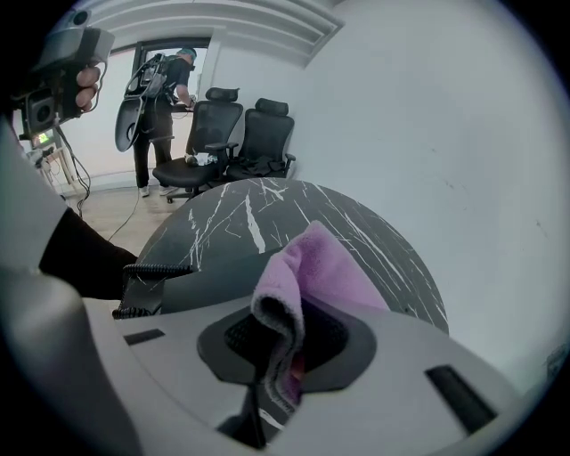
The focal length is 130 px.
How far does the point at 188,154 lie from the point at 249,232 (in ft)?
4.11

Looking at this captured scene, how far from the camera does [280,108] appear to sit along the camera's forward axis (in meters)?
1.09

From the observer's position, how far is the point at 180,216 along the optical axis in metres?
0.24

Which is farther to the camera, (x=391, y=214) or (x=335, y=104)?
(x=335, y=104)

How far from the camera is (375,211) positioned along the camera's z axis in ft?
1.98

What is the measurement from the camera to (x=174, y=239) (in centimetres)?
19.8

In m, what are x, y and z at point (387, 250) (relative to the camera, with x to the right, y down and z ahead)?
(0.315, 0.076, 0.365)

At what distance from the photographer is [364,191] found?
2.145 feet

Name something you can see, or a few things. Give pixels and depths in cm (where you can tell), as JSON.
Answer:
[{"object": "dark desk phone", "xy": [199, 282], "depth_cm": 12.8}, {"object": "purple cloth", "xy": [314, 266]}]

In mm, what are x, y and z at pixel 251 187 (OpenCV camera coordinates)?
(-112, -121, 395)

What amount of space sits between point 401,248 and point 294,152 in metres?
1.26

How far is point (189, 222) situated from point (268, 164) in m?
1.11

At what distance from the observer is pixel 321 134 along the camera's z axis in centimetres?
90.9

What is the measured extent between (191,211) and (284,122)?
1.38 m

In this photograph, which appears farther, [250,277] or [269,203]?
[269,203]

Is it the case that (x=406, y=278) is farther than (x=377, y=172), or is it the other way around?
(x=377, y=172)

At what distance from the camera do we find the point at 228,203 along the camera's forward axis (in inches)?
12.26

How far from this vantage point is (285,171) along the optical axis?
4.119 ft
